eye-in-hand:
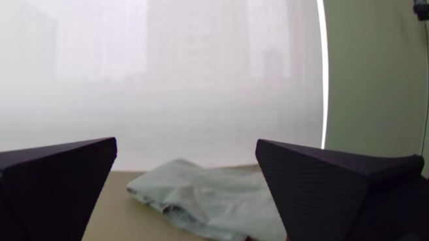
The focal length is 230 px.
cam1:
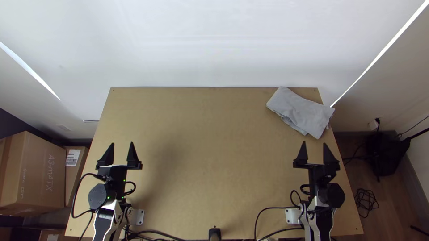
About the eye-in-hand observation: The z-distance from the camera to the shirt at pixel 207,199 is 36.7 centimetres.
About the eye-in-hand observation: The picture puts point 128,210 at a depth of 36.6 centimetres.
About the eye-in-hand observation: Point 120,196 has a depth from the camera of 41.2 centimetres.
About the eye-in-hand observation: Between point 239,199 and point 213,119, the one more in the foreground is point 239,199.
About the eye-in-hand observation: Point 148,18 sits 53.0 centimetres from the camera.
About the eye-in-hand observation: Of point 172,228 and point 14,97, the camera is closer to point 172,228.
